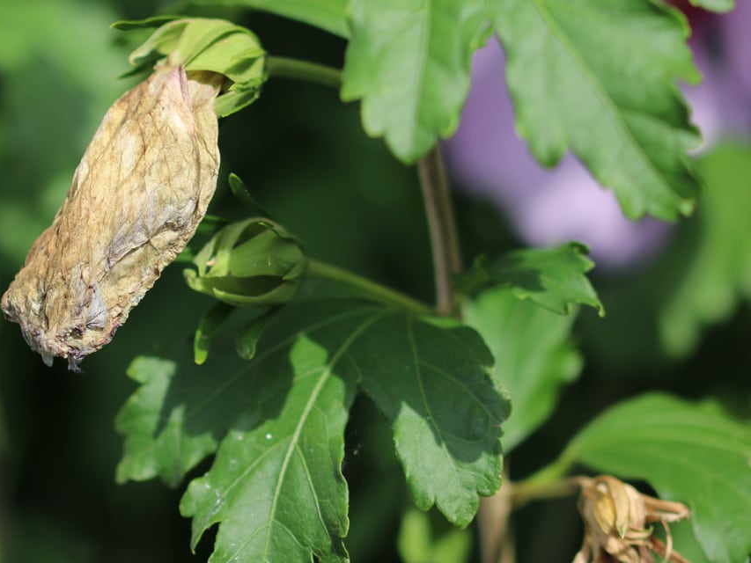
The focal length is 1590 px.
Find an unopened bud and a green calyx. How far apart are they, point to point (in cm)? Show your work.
Unopened bud: pixel (249, 265), depth: about 21.4 cm
Green calyx: pixel (206, 54), depth: about 20.8 cm
Difference in the image plane: about 2.8 cm
Depth difference = 21.4 - 20.8 = 0.6 cm
Distance = sqrt(difference in the image plane^2 + depth difference^2) = sqrt(2.8^2 + 0.6^2) = 2.9 cm
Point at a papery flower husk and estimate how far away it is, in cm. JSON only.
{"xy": [120, 215], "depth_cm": 19.7}
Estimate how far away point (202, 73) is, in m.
0.21
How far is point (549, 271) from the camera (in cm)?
22.5
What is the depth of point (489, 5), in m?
0.20
